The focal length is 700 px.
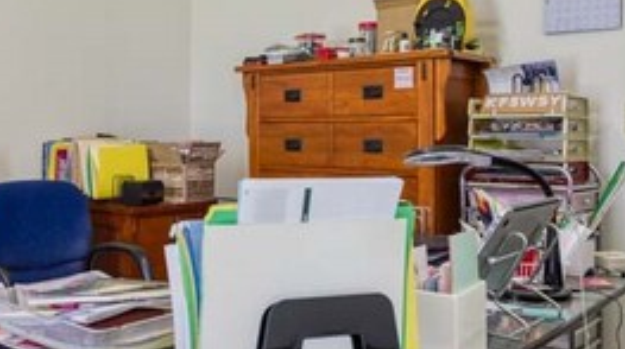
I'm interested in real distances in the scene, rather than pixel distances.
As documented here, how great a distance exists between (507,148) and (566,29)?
2.03 feet

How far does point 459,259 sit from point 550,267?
647 millimetres

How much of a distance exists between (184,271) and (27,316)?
0.53 metres

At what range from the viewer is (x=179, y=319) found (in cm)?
110

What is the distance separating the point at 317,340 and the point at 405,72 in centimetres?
218

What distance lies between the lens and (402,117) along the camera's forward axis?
10.5 ft

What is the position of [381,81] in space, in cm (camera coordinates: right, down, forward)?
(30, -43, 325)

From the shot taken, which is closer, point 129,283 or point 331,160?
point 129,283

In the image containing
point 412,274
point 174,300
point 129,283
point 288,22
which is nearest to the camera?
point 174,300

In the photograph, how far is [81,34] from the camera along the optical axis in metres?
3.76

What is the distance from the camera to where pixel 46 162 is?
11.6 ft

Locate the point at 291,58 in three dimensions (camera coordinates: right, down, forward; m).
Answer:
(-0.12, -0.60, 3.57)

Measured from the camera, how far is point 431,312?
139cm

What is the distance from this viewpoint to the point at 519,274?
6.73ft

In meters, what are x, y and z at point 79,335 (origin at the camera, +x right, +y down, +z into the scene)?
(-0.45, 0.31, 1.31)

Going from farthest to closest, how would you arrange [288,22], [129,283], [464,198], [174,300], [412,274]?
[288,22]
[464,198]
[129,283]
[412,274]
[174,300]

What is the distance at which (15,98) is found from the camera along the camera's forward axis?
3.42m

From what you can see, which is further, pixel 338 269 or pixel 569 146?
pixel 569 146

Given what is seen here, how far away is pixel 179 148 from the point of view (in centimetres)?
360

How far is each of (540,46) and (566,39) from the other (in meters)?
0.11

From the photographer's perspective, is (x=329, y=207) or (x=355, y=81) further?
(x=355, y=81)

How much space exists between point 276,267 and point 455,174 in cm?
228

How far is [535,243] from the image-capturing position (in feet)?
6.49
